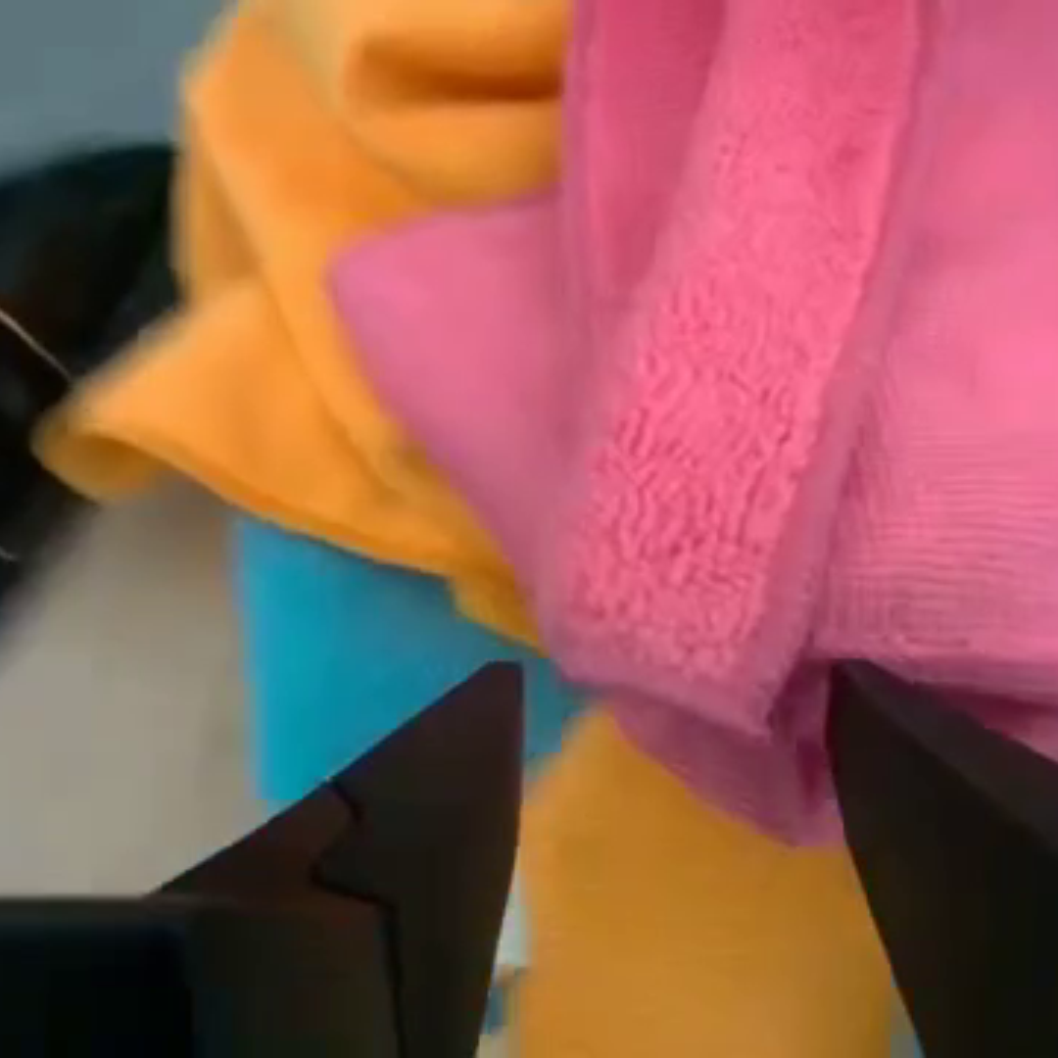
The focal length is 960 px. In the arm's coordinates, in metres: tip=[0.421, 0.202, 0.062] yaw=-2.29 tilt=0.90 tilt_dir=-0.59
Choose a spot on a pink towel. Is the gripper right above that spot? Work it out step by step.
Pink towel: pixel (806, 489)
Going straight down, the gripper lands at: (692, 704)
Error right in the picture ≈ 0.016 m
Error up in the picture ≈ 0.024 m
Picture right, in the arm's axes = (cos(yaw), sin(yaw)) = (cos(-2.29), sin(-2.29)) = (-0.659, -0.752)
Picture up, in the arm's axes = (-sin(yaw), cos(yaw)) = (0.752, -0.659)
Move = error right × picture right + error up × picture up = 0.016 × (-0.659, -0.752) + 0.024 × (0.752, -0.659) = (0.008, -0.028) m
Target = tip + move = (0.421, 0.202) + (0.008, -0.028) = (0.429, 0.174) m
Distance to move = √(0.008² + (-0.028)²) = 0.029 m
Lined up (within 0.02 m)? 0.029 ≥ 0.02, so no
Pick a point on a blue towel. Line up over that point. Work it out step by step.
Blue towel: pixel (362, 645)
Going straight down, the gripper lands at: (692, 704)
Error right in the picture ≈ -0.062 m
Error up in the picture ≈ 0.032 m
Picture right, in the arm's axes = (cos(yaw), sin(yaw)) = (cos(-2.29), sin(-2.29)) = (-0.659, -0.752)
Picture up, in the arm's axes = (-sin(yaw), cos(yaw)) = (0.752, -0.659)
Move = error right × picture right + error up × picture up = -0.062 × (-0.659, -0.752) + 0.032 × (0.752, -0.659) = (0.065, 0.026) m
Target = tip + move = (0.421, 0.202) + (0.065, 0.026) = (0.486, 0.228) m
Distance to move = √(0.065² + 0.026²) = 0.070 m
Lined up to begin with (within 0.02 m)? 0.070 ≥ 0.02, so no
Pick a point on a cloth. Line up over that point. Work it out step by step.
Cloth: pixel (368, 104)
Going straight down, the gripper lands at: (692, 704)
Error right in the picture ≈ -0.062 m
Error up in the picture ≈ 0.142 m
Picture right, in the arm's axes = (cos(yaw), sin(yaw)) = (cos(-2.29), sin(-2.29)) = (-0.659, -0.752)
Picture up, in the arm's axes = (-sin(yaw), cos(yaw)) = (0.752, -0.659)
Move = error right × picture right + error up × picture up = -0.062 × (-0.659, -0.752) + 0.142 × (0.752, -0.659) = (0.148, -0.047) m
Target = tip + move = (0.421, 0.202) + (0.148, -0.047) = (0.569, 0.155) m
Distance to move = √(0.148² + (-0.047)²) = 0.155 m
Lined up to begin with (within 0.02 m)? 0.155 ≥ 0.02, so no
